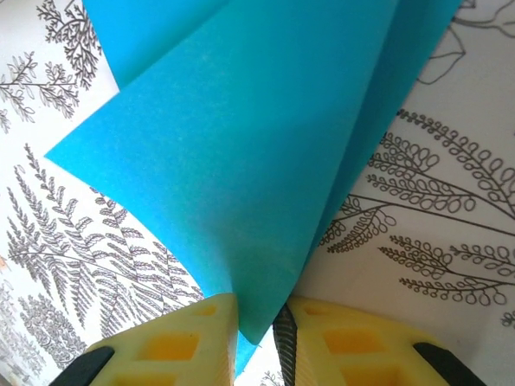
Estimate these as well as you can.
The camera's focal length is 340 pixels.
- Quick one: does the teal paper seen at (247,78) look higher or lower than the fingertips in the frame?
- higher
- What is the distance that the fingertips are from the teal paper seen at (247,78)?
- 6.2 centimetres
